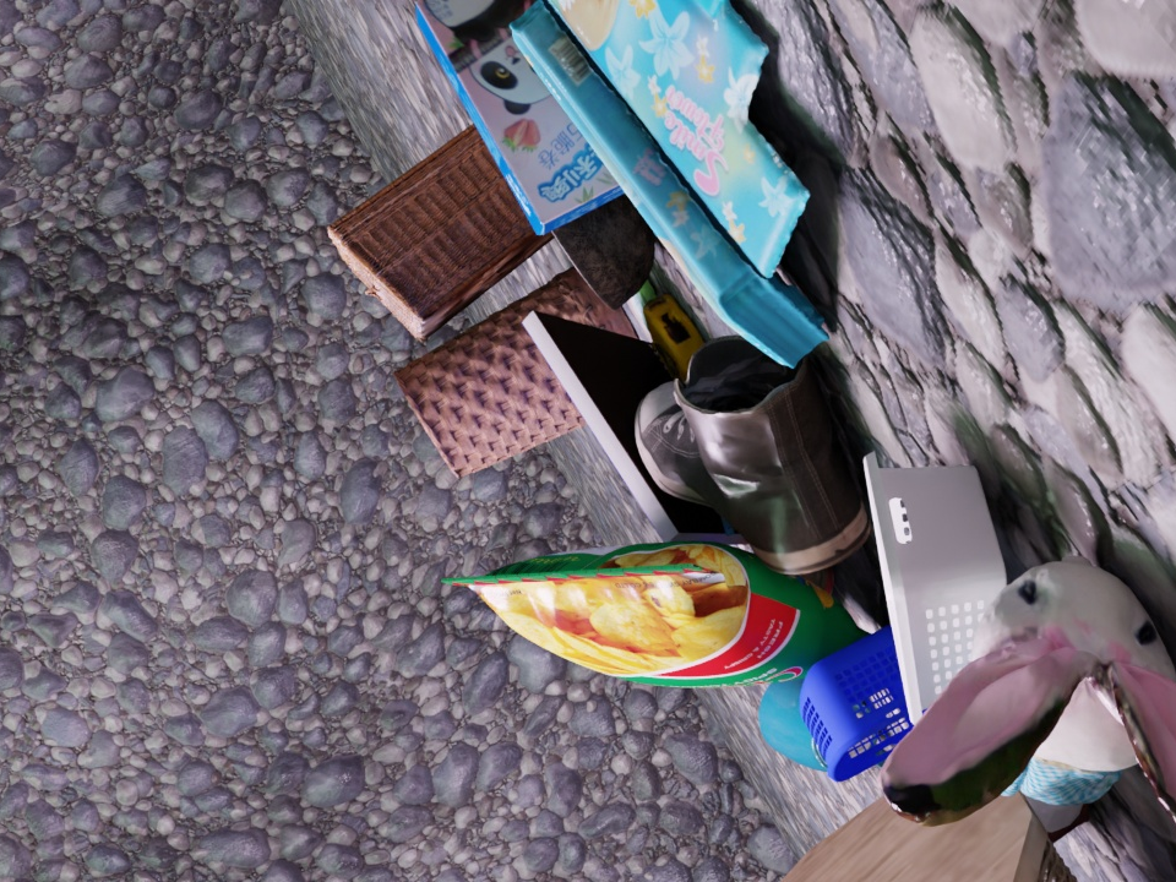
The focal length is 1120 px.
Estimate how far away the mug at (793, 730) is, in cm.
101.2
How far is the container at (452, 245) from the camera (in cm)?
105.0
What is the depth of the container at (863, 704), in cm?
73.5
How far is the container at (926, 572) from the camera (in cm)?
52.6
